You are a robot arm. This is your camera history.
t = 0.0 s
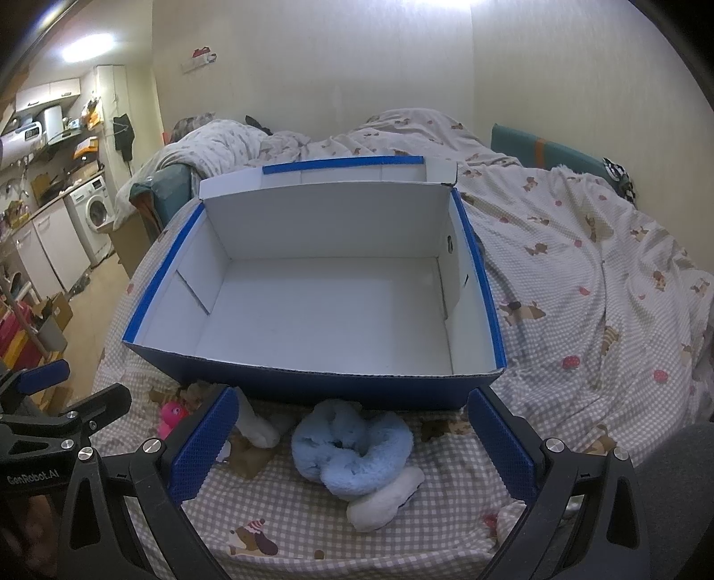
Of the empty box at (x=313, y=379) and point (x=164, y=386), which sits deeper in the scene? Point (x=164, y=386)
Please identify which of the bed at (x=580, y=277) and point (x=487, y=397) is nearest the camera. Point (x=487, y=397)
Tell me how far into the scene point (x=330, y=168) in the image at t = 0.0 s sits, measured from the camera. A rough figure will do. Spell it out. Fifty centimetres
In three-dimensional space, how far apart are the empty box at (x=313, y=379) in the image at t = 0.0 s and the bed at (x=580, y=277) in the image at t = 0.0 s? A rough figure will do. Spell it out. Forty-nine centimetres
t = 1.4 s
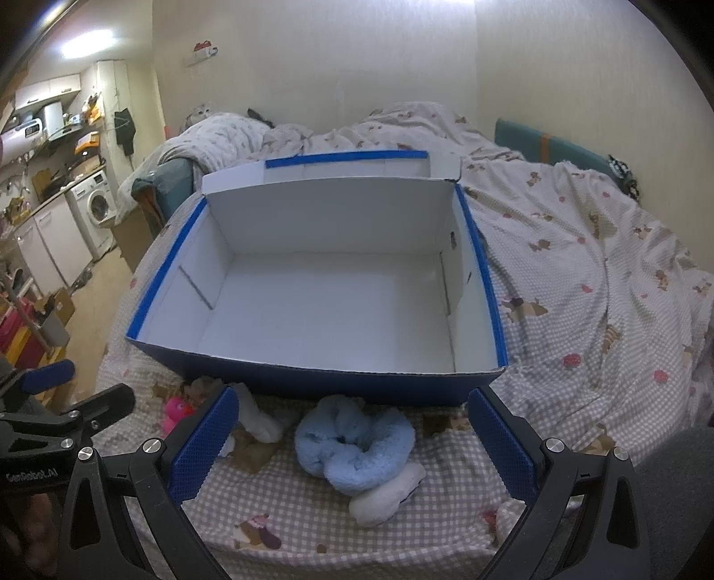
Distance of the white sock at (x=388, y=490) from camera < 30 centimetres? Yes
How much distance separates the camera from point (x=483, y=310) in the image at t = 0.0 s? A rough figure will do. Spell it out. Twenty centimetres
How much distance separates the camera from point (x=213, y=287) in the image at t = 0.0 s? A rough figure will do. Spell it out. Thirty-six centimetres
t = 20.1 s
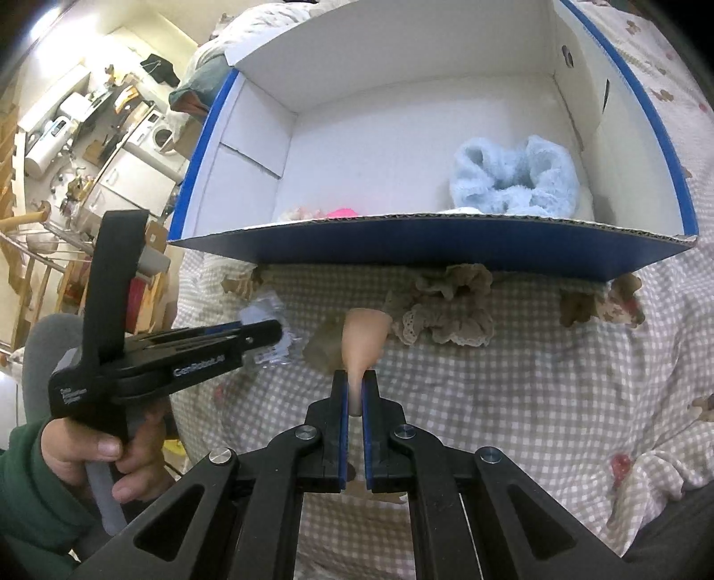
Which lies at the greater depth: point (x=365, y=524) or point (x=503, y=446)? Point (x=365, y=524)
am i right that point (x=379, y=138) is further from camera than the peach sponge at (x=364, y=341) Yes
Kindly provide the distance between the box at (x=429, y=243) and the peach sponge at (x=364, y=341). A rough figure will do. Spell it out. Six centimetres
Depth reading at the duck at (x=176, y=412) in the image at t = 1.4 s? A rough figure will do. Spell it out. Twenty-one centimetres
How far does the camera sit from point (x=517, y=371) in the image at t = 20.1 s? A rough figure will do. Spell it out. Fourteen centimetres
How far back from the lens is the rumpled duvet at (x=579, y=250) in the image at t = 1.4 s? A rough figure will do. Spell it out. Forty-two centimetres
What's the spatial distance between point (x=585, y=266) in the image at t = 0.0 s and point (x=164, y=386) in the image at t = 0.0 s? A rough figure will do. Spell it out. Seventy-two centimetres
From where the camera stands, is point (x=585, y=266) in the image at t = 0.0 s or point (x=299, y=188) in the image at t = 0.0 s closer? Point (x=299, y=188) in the image at t = 0.0 s
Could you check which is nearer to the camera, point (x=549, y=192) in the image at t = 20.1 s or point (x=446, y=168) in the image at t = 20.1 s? Point (x=549, y=192) in the image at t = 20.1 s
